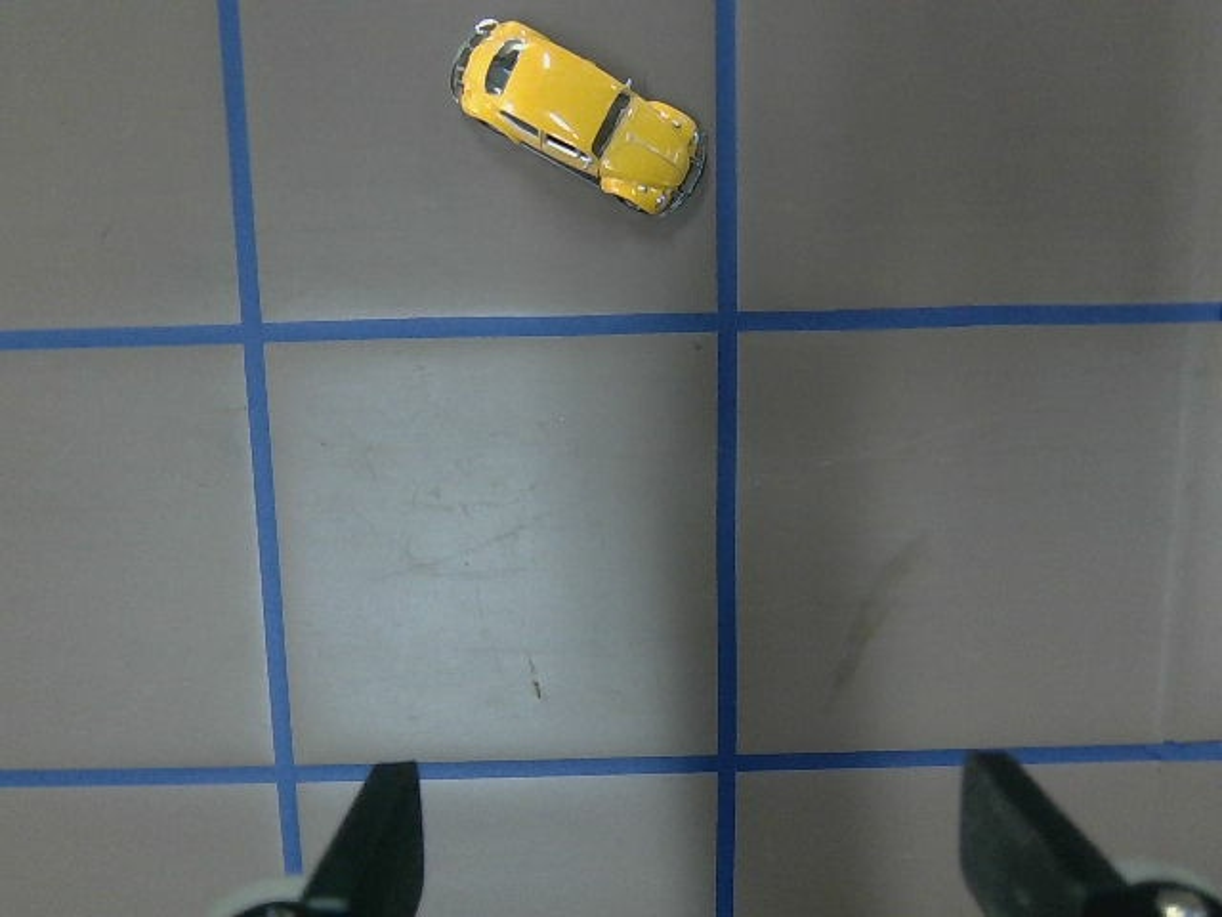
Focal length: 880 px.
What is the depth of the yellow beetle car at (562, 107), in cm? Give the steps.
Actual size ≈ 13.4 cm
Edges: (458, 50), (698, 182)
Size in the image = √((698 - 458)² + (182 - 50)²) = 274 px
Distance = focal length · actual size / size in the image = 880 · 13.4 / 274 = 43.0 cm
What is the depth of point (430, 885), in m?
0.497
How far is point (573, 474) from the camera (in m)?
0.463
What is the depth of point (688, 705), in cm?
48.2
